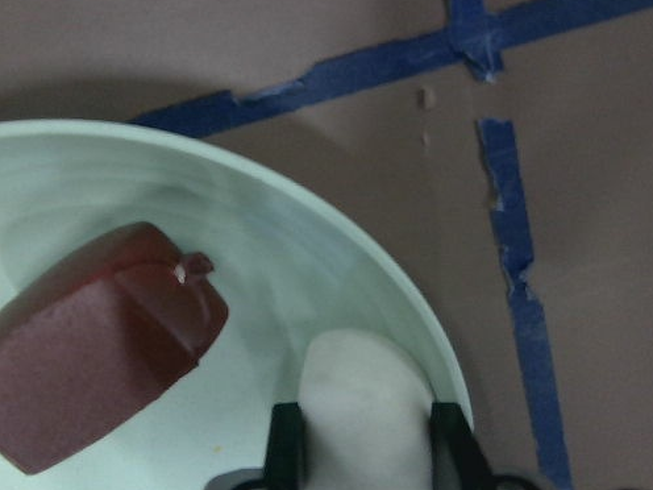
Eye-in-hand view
Camera distance of the surface at (362, 206)? Use inches.
Answer: 7 inches.
Need the farther of the surface at (41, 206) and the surface at (540, 432) from the camera.
Answer: The surface at (540, 432).
What's the straight distance from the surface at (345, 3) over to the surface at (543, 59)? Use inches.
Answer: 2 inches.
Find the depth of the surface at (75, 137). Use inches.
Answer: 5 inches.
Where along the depth axis is the surface at (345, 3), counting from the camera? Use inches.
Answer: 6 inches.
Depth reading at the surface at (547, 0)? Use inches.
Answer: 6 inches.
Please verify whether the lens is less than 10 inches from the surface at (543, 59). (Y/N)
Answer: Y.
Between the surface at (75, 137) and the surface at (540, 432), how far is it? Use inches.
Answer: 6 inches.
